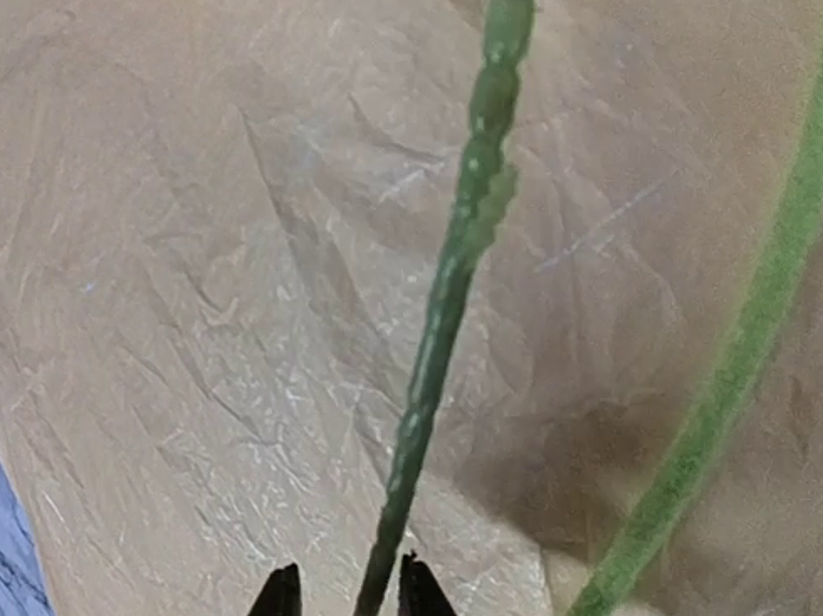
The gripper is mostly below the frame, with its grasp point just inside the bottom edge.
**What's the camera depth reading for the paper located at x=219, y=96, in centimetres? No need to be exact. Return JSON.**
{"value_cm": 14}

**What is the lateral distance, with direction, from the gripper tips to the paper, in centimetres? No need to be exact. Return JSON. Use signs: + is right.**
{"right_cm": -3}

**How far vertically does the paper sit from the gripper's forward line, in the gripper's own frame, in centimetres? No need to be exact. Return JSON. Count up as positive.**
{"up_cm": 7}

